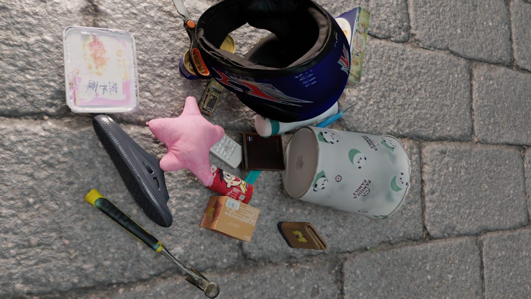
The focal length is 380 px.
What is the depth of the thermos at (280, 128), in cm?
96.6
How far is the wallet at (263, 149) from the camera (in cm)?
95.8
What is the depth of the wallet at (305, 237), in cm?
95.0
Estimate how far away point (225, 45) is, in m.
0.883
